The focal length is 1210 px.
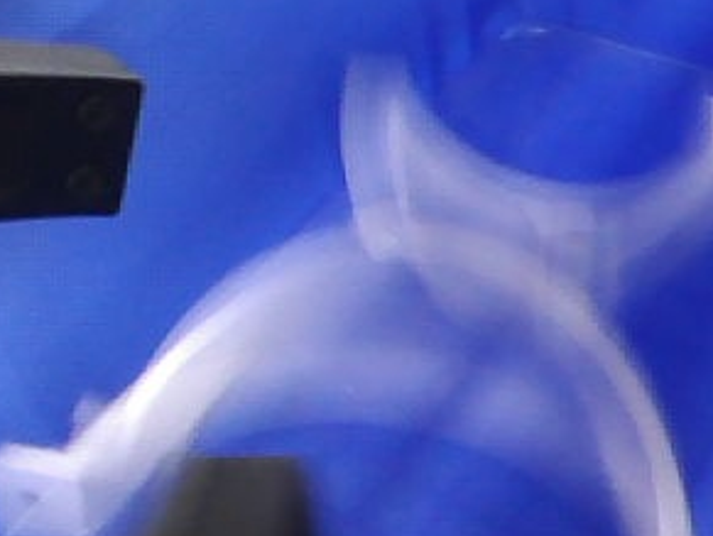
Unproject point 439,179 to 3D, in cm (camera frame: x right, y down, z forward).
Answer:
(2.9, -3.2, 43.2)

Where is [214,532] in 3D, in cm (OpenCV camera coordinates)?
(-1.1, 2.0, 9.8)

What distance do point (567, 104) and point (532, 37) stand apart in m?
0.046

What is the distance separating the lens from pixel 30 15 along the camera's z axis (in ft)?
1.003

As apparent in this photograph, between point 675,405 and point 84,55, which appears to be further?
point 675,405

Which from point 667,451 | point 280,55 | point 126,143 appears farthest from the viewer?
point 280,55

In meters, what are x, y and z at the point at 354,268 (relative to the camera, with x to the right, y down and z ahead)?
(-0.001, 0.000, 0.406)

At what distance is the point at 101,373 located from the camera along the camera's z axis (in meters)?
0.370

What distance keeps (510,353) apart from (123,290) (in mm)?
117

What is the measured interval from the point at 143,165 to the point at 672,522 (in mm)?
178

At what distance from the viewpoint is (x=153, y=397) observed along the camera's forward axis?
1.199 ft

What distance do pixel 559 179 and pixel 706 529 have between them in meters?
0.146

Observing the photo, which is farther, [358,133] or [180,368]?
[358,133]

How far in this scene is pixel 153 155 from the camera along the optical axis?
35.8cm

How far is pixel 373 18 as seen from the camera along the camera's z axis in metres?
0.425

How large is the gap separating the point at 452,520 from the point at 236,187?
128 millimetres

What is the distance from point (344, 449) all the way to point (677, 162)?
16.1 centimetres

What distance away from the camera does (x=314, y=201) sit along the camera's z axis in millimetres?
432

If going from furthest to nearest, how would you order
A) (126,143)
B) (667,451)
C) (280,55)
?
(280,55)
(667,451)
(126,143)

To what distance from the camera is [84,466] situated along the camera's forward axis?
0.345 m

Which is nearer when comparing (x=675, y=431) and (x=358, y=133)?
(x=675, y=431)

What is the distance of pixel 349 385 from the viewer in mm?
375

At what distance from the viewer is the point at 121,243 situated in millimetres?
359
